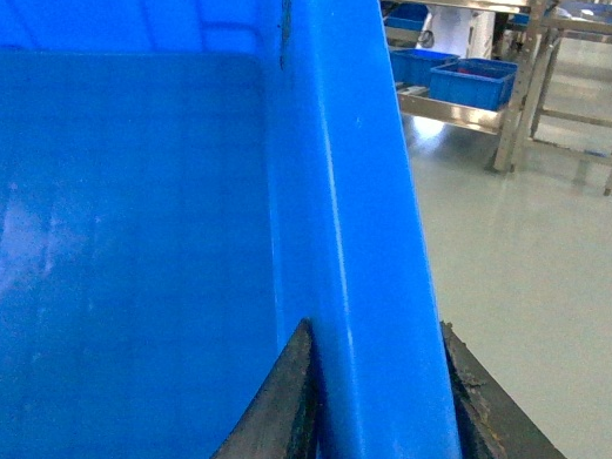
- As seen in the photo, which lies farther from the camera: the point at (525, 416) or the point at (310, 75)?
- the point at (310, 75)
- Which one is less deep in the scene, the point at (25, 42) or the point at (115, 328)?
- The point at (115, 328) sits closer.
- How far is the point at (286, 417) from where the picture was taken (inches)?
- The point at (286, 417) sits about 2.7 in away.
